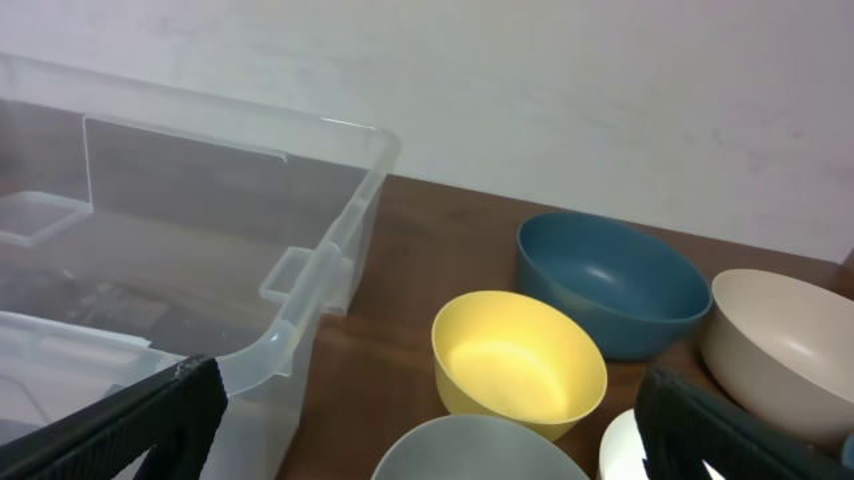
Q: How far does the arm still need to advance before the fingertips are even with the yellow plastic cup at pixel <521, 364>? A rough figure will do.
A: 20 cm
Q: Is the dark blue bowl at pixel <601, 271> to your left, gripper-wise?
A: nope
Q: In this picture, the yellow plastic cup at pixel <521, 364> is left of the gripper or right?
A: right
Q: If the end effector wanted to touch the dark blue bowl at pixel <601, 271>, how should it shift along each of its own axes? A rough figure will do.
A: 18 cm right, 15 cm down and 32 cm forward
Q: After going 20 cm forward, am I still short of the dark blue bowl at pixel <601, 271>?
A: yep
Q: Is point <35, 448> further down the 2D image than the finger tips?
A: yep
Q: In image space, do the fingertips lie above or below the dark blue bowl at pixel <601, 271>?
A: below
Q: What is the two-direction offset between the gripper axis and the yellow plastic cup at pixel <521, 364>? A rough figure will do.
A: 8 cm right and 16 cm down
